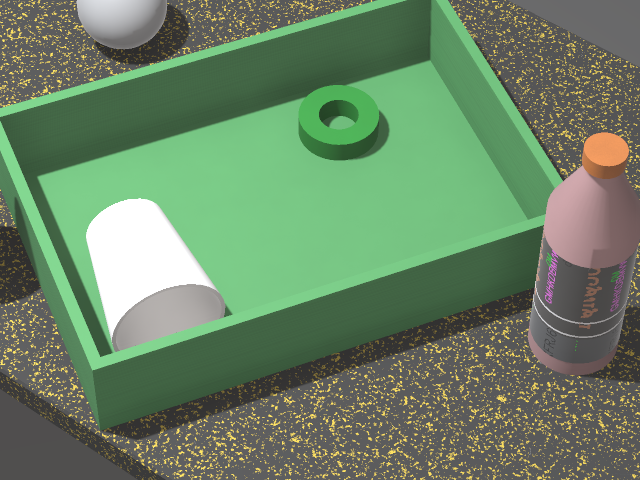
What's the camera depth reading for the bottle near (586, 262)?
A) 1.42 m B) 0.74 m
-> A
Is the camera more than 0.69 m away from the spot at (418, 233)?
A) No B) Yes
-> B
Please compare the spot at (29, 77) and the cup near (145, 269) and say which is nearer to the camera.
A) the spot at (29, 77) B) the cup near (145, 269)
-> B
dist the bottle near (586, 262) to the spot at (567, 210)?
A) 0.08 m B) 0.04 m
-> B
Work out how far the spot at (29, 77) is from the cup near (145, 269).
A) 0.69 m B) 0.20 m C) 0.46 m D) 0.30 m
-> D
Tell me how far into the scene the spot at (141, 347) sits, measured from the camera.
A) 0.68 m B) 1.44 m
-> B
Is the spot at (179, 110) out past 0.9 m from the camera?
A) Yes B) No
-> A
